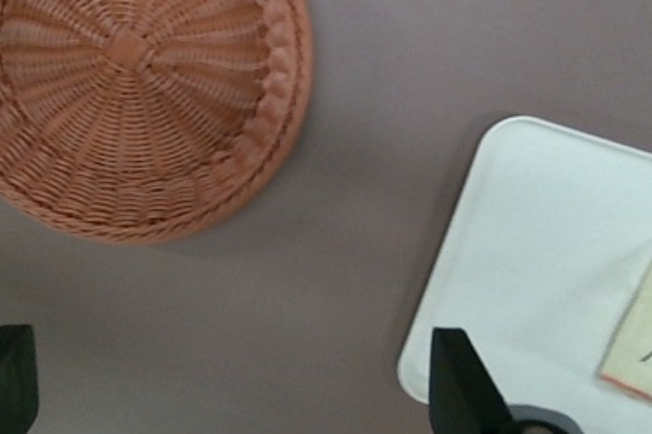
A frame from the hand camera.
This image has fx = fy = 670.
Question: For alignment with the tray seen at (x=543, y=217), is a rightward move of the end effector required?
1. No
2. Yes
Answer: 2

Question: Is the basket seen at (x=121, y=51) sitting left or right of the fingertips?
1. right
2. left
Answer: 2

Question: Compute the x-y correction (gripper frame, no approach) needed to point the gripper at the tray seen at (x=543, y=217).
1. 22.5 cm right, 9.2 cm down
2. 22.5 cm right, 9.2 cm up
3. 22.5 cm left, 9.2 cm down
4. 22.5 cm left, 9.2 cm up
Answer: 1

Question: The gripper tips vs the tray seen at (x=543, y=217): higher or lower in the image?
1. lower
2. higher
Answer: 1

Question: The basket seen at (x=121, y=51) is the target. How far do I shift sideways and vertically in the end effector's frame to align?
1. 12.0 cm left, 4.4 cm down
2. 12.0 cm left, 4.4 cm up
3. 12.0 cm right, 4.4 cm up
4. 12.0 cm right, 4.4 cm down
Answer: 2

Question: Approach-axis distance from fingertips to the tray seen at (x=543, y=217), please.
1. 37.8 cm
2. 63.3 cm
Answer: 1

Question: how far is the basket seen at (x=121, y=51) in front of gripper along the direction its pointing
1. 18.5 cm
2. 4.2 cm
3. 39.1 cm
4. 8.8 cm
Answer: 3

